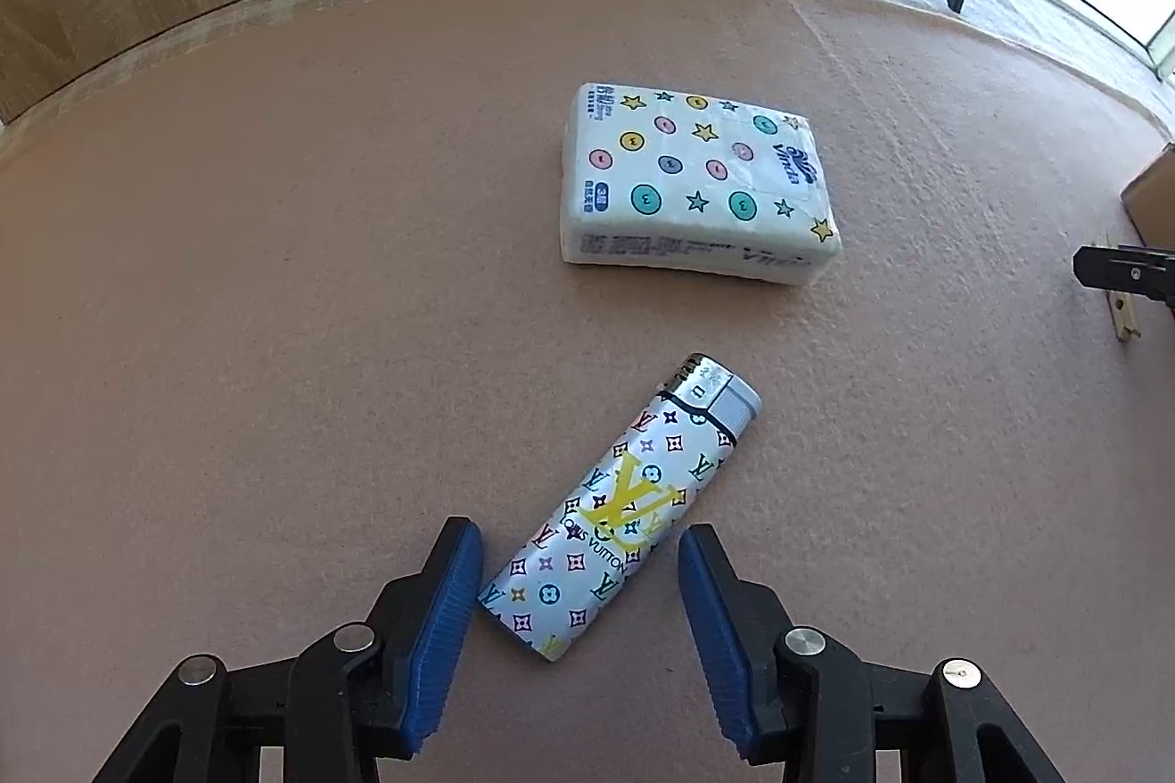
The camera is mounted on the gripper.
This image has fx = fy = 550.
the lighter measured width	2.3 cm.
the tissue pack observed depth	12.9 cm.
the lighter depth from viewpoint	12.0 cm.
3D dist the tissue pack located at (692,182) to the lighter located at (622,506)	8.0 cm.
